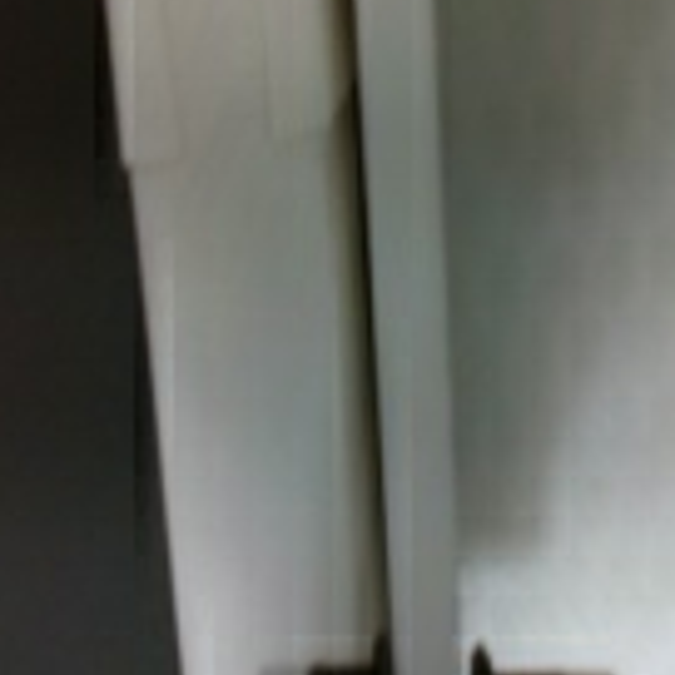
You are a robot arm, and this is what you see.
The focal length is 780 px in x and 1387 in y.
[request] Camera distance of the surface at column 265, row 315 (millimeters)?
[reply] About 77mm
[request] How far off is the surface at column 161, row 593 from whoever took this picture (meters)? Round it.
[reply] About 0.12m
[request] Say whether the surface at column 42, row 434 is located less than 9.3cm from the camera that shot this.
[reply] Nope
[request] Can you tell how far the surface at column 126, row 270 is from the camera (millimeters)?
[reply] About 113mm
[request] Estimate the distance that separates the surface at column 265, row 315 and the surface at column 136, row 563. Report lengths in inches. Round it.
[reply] About 2in
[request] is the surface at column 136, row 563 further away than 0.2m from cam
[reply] Nope
